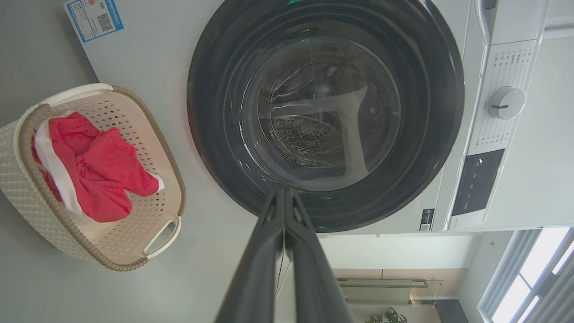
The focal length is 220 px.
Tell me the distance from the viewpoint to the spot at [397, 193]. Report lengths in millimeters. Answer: 398 millimeters
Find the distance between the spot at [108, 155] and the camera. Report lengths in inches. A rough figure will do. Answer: 15 inches
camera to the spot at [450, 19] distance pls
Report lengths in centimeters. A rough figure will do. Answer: 28 centimeters
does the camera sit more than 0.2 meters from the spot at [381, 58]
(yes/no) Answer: Yes
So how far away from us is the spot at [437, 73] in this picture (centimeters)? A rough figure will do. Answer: 30 centimeters
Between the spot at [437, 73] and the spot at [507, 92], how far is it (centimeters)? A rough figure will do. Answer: 12 centimeters
